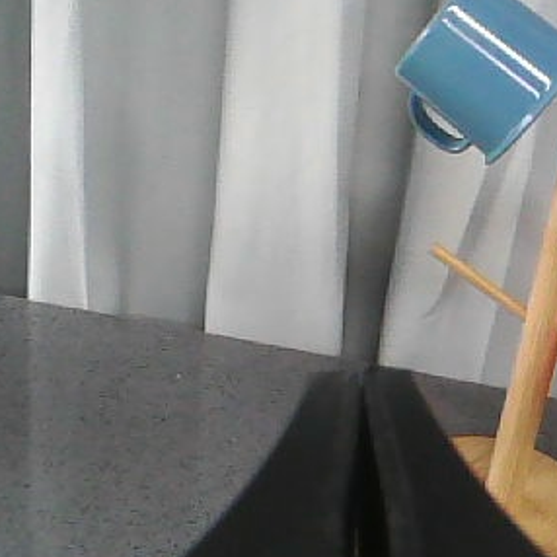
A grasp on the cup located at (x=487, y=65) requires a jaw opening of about 66 millimetres.
